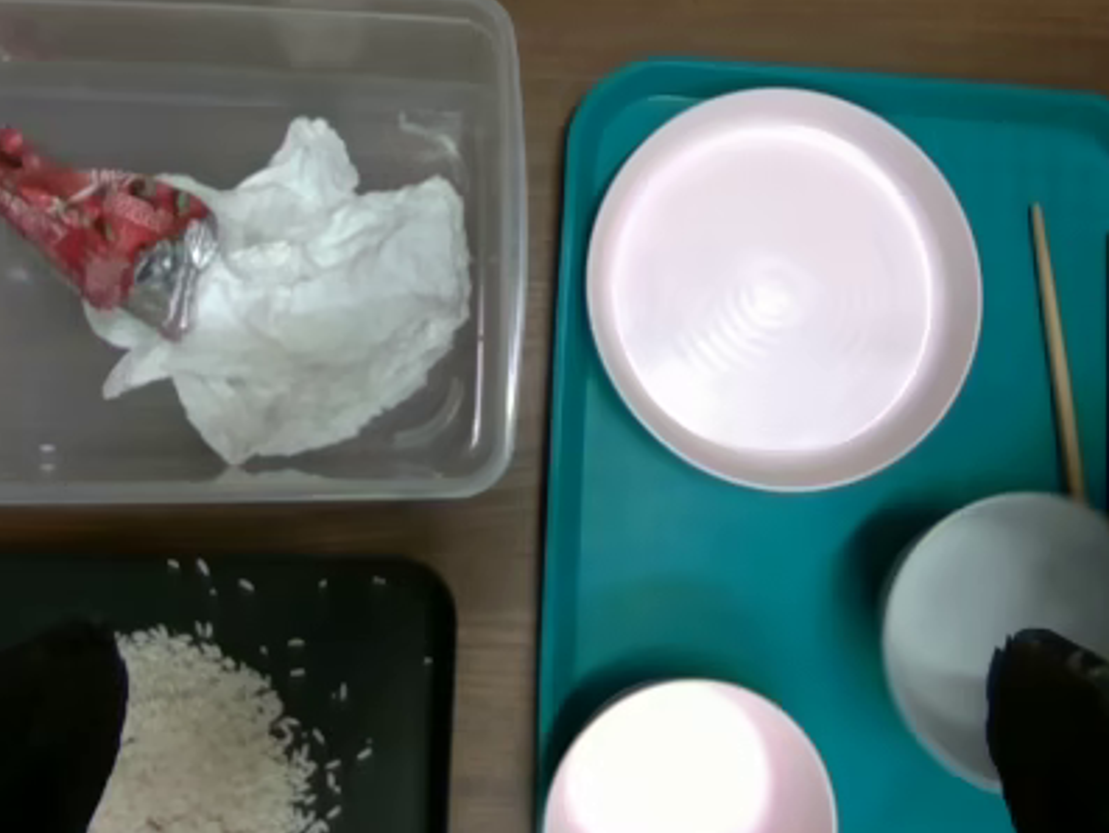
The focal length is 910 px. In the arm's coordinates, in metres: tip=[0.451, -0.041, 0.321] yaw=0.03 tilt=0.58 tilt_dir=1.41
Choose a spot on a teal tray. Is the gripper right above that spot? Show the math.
Teal tray: at (710, 577)
Going straight down, the gripper lands at: (472, 498)
Error right in the picture ≈ 0.110 m
Error up in the picture ≈ -0.035 m
Picture right, in the arm's axes = (cos(yaw), sin(yaw)) = (cos(0.03), sin(0.03)) = (1.000, 0.030)
Picture up, in the arm's axes = (-sin(yaw), cos(yaw)) = (-0.030, 1.000)
Move = error right × picture right + error up × picture up = 0.110 × (1.000, 0.030) + (-0.035) × (-0.030, 1.000) = (0.111, -0.032) m
New position = tip + move = (0.451, -0.041) + (0.111, -0.032) = (0.562, -0.073) m
Distance to move = √(0.111² + (-0.032)²) = 0.116 m
Lined up (within 0.02 m)? 0.116 ≥ 0.02, so no
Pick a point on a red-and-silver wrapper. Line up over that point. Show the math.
Red-and-silver wrapper: at (121, 230)
Going straight down, the gripper lands at: (472, 498)
Error right in the picture ≈ -0.141 m
Error up in the picture ≈ 0.107 m
Picture right, in the arm's axes = (cos(yaw), sin(yaw)) = (cos(0.03), sin(0.03)) = (1.000, 0.030)
Picture up, in the arm's axes = (-sin(yaw), cos(yaw)) = (-0.030, 1.000)
Move = error right × picture right + error up × picture up = -0.141 × (1.000, 0.030) + 0.107 × (-0.030, 1.000) = (-0.144, 0.103) m
New position = tip + move = (0.451, -0.041) + (-0.144, 0.103) = (0.307, 0.062) m
Distance to move = √((-0.144)² + 0.103²) = 0.177 m
Lined up to begin with (within 0.02 m)? 0.177 ≥ 0.02, so no
